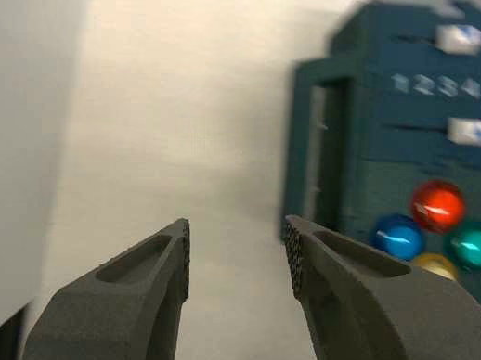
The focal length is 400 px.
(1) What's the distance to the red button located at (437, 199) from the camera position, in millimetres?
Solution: 247 millimetres, roughly.
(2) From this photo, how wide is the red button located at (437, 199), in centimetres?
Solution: Around 3.2 centimetres, I'd say.
